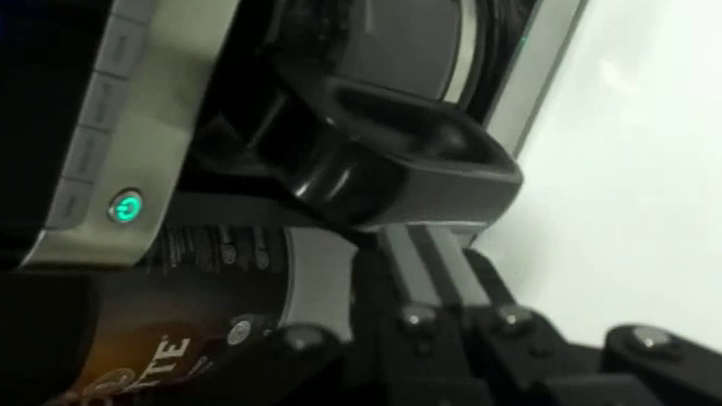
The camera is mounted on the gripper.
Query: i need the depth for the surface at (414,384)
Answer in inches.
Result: approximately 4.2 inches
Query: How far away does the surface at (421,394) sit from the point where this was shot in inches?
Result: approximately 4.1 inches
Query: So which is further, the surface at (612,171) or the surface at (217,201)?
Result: the surface at (612,171)
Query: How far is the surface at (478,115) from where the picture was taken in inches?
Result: approximately 14.8 inches
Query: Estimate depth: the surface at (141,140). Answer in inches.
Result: approximately 9.2 inches
